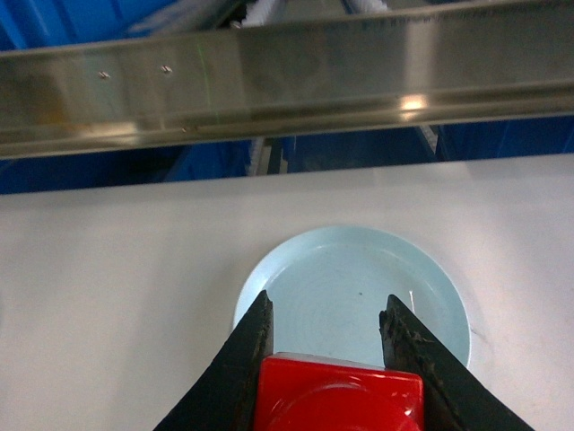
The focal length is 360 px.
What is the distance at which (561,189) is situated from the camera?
381 mm

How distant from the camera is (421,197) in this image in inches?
15.37

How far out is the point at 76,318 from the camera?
0.333m

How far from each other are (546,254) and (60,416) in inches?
17.16

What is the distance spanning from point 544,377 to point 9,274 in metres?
0.500

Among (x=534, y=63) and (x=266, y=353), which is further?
(x=534, y=63)

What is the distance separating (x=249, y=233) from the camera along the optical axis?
0.379 meters

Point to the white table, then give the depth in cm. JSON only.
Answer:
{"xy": [108, 270], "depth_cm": 36.5}

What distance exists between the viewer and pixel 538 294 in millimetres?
304

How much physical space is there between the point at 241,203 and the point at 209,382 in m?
0.352

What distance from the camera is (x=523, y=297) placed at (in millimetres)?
303

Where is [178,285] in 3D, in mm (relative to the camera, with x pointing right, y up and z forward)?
(-112, -60, 346)

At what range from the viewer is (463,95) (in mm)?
326

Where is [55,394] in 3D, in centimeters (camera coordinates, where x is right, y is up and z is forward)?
(-19.3, -14.0, 28.9)

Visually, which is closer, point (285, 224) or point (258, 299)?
point (258, 299)

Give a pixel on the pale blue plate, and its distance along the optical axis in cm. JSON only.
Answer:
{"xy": [350, 297], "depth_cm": 31.4}

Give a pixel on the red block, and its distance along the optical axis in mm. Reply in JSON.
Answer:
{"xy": [340, 395], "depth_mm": 66}

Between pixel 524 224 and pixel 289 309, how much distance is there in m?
0.248

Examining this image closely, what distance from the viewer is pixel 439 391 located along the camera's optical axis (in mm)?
66

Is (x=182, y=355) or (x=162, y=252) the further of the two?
(x=162, y=252)
